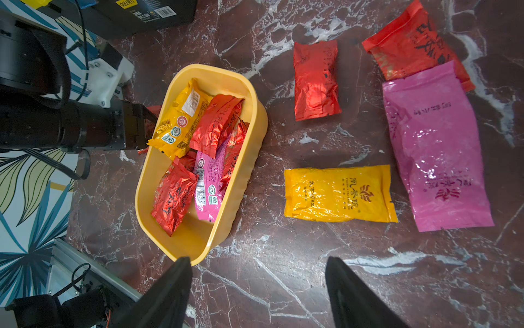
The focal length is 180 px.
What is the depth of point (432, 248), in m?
0.185
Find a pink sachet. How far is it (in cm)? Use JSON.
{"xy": [437, 147], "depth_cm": 16.1}
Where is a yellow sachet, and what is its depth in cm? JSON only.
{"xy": [339, 194], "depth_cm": 19.6}
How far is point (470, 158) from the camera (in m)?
0.154
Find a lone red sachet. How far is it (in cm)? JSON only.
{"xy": [316, 81], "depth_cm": 21.8}
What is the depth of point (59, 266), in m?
0.523
